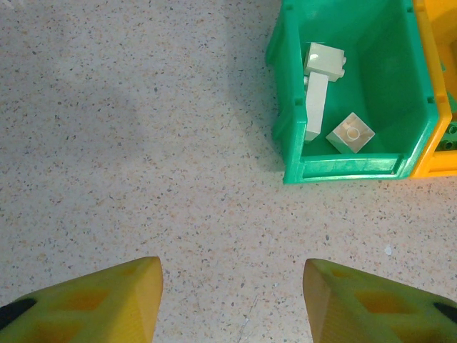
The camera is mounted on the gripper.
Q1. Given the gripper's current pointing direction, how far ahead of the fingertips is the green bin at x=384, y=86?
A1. 8.8 inches

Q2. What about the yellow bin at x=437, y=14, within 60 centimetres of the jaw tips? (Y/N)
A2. Y

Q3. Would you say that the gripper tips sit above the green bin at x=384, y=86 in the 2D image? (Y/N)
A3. N

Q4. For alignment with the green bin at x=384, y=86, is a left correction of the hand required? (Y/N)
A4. N

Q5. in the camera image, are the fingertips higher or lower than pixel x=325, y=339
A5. higher

